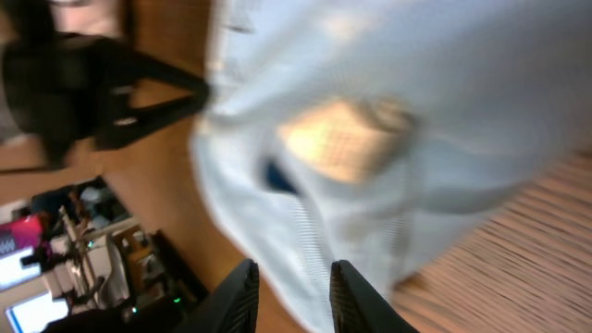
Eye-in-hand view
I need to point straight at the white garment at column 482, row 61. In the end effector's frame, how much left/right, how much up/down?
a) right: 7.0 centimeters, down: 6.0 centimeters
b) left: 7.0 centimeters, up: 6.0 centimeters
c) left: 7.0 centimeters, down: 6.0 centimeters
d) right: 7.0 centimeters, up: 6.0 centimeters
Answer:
d
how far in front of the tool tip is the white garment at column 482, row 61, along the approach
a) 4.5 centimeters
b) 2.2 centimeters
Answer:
a
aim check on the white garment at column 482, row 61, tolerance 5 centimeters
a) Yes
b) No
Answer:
b
